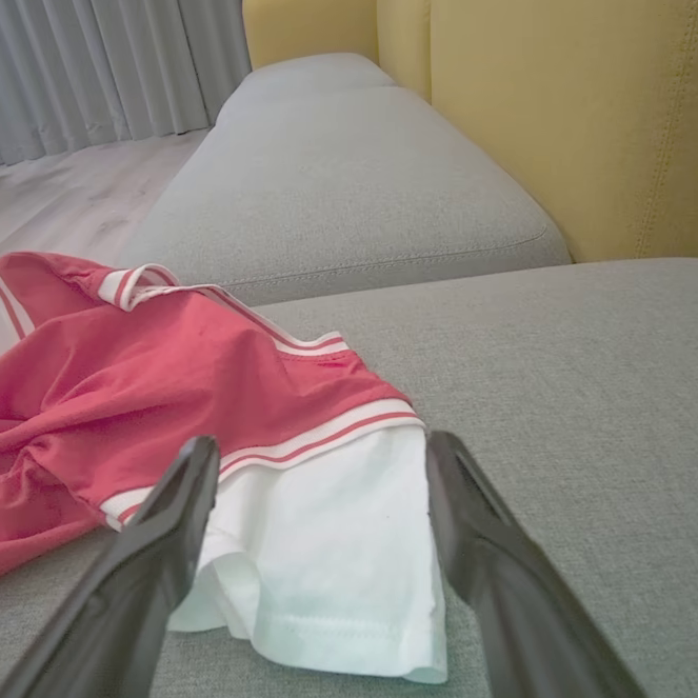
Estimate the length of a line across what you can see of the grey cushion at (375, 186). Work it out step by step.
Actual span ≈ 49.5 cm
Edge pixels: (146, 217), (502, 170)
Apparent span = √((502 - 146)² + (217 - 170)²) = 359 px
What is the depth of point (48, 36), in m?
3.057
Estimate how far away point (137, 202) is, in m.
2.148
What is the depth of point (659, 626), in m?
0.179
